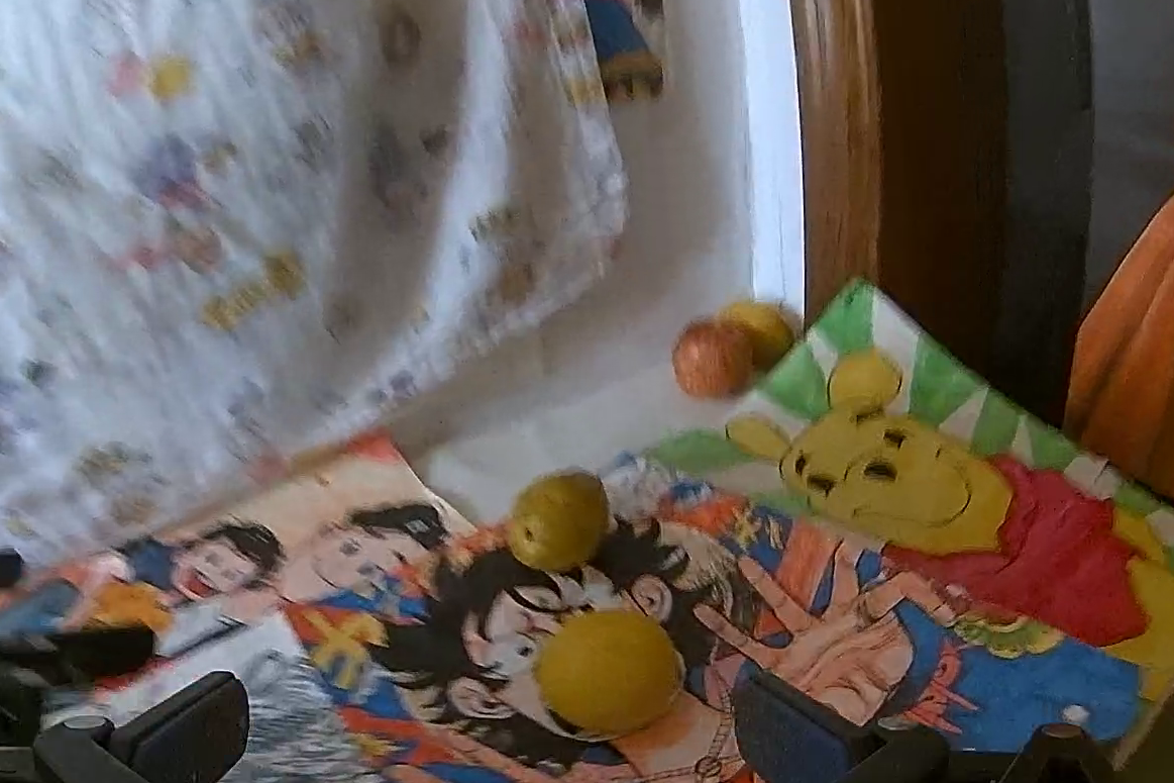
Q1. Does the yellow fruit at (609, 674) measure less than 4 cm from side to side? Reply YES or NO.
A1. NO.

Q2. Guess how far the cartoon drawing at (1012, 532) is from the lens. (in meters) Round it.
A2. Somewhere near 0.39 m.

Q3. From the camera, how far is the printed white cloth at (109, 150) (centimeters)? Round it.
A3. 36 cm from the camera.

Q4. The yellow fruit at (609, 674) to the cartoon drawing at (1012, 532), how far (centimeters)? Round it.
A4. Straight line: 29 cm.

